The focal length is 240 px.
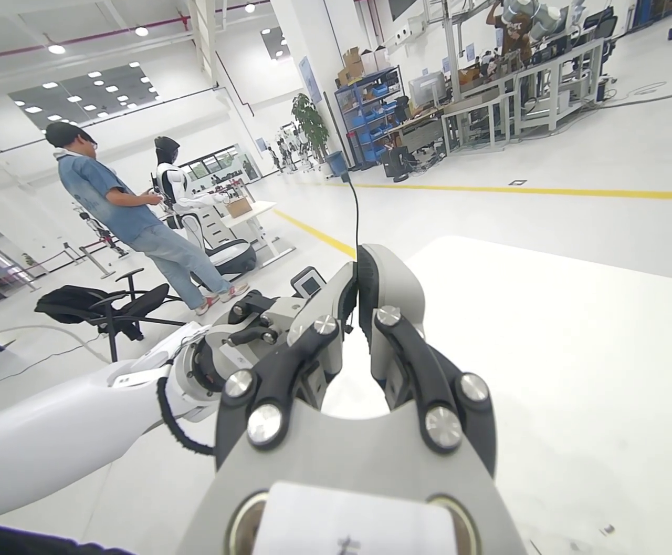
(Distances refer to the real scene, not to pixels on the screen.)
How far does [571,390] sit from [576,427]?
4.4 cm

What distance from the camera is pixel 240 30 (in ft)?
17.681

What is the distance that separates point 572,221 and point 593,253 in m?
0.377

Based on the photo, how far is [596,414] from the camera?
272mm

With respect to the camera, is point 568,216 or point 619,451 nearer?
point 619,451

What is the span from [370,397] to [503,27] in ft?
14.281

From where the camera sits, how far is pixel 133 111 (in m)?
4.978

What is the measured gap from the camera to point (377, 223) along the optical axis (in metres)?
2.665

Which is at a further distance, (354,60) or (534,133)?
(354,60)

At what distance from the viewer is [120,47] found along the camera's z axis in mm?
4405

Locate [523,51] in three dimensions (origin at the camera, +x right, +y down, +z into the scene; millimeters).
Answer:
(2142, -2649, 2988)

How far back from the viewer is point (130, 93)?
4.907 m

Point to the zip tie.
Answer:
(357, 209)

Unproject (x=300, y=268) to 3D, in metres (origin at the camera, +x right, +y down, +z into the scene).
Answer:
(-0.558, 0.089, 2.369)

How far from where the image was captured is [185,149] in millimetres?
5539

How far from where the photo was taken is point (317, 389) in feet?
0.267

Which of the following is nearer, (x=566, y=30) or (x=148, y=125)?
(x=566, y=30)

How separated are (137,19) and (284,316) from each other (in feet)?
24.435
